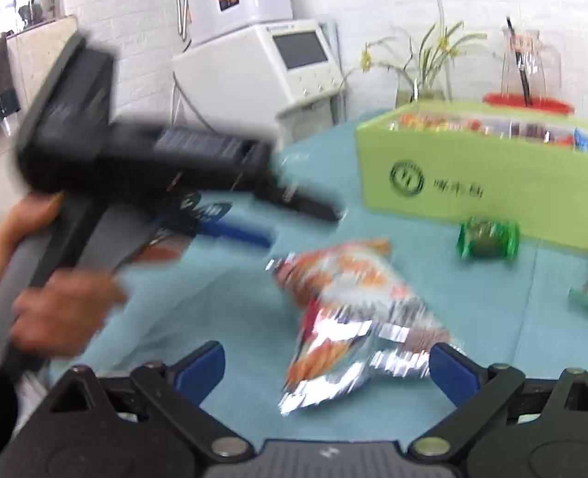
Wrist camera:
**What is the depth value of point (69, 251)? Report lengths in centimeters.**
15.0

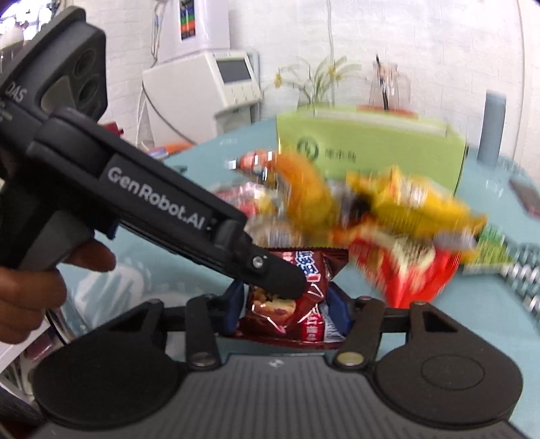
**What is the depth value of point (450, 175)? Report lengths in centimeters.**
27.6

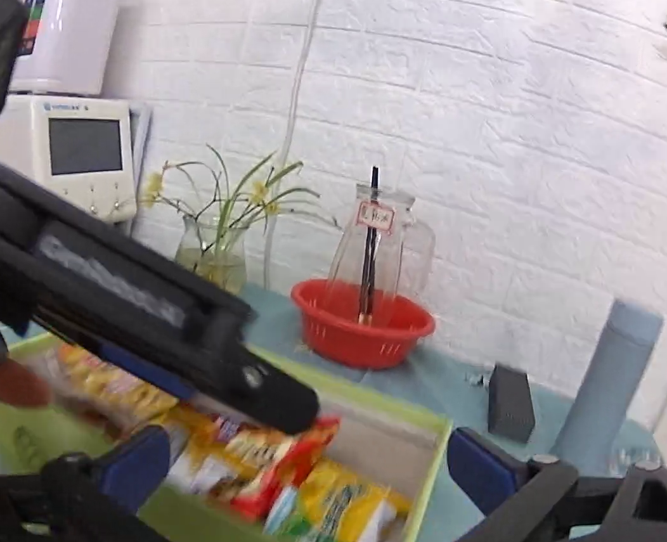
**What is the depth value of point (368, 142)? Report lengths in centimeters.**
66.8

